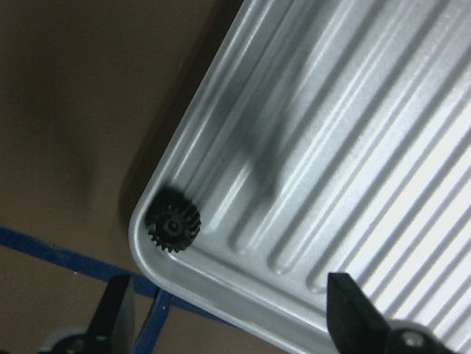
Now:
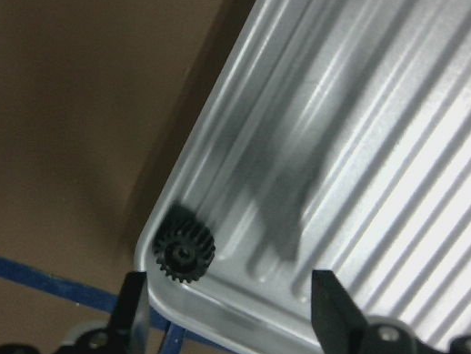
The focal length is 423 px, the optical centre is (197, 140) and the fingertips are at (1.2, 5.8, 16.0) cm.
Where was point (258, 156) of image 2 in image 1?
[241, 142]
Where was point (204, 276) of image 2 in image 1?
[190, 247]
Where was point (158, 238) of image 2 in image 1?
[150, 212]
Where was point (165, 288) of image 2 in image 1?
[155, 258]
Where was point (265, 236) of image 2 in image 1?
[245, 213]
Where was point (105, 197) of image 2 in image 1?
[104, 175]
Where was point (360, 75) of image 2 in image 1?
[330, 72]
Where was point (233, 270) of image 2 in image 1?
[216, 243]
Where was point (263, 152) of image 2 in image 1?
[245, 138]
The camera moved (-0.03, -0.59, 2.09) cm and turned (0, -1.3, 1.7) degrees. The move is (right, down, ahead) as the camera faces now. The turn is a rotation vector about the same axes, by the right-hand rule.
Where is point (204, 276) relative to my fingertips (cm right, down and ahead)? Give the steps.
Same point in image 1: (190, 247)
Lens distortion: small
Corrected for the turn = (190, 247) rotated by (0, 1.3, -1.7) degrees = (203, 247)
Shift in y = 247 − 276 = -29 px
Pixels from centre = 247 − 140 = 107 px
Depth = (focal length × move down − pixels from centre × move ahead) / shift = (423 × (-0.59) − 107 × 2.09) / (-29) = (-249.57 − 223.63) / (-29) = -473.2 / (-29) = 16.3 cm
Right of the camera = (x − centre x) × depth / focal length = (204 − 197) × 16.3 / 423 = 0.3 cm
Down from the camera = (y − centre y) × depth / focal length = (276 − 140) × 16.3 / 423 = 5.2 cm
From the fingertips = (right, down, depth) − fingertips = (0.3, 5.2, 16.3) − (1.2, 5.8, 16.0) = (-0.9, -0.6, 0.3) cm
Between the fingers? yes
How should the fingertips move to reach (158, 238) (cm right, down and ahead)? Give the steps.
Same point in image 1: (150, 212)
Lens distortion: small
Corrected for the turn = (150, 212) rotated by (0, 1.3, -1.7) degrees = (162, 213)
Shift in y = 213 − 238 = -25 px
Pixels from centre = 213 − 140 = 73 px
Depth = (focal length × move down − pixels from centre × move ahead) / shift = (423 × (-0.59) − 73 × 2.09) / (-25) = (-249.57 − 152.57) / (-25) = -402.14 / (-25) = 16.1 cm
Right of the camera = (x − centre x) × depth / focal length = (158 − 197) × 16.1 / 423 = -1.5 cm
Down from the camera = (y − centre y) × depth / focal length = (238 − 140) × 16.1 / 423 = 3.7 cm
From the fingertips = (right, down, depth) − fingertips = (-1.5, 3.7, 16.1) − (1.2, 5.8, 16.0) = (-2.7, -2.1, 0.1) cm
Between the fingers? no
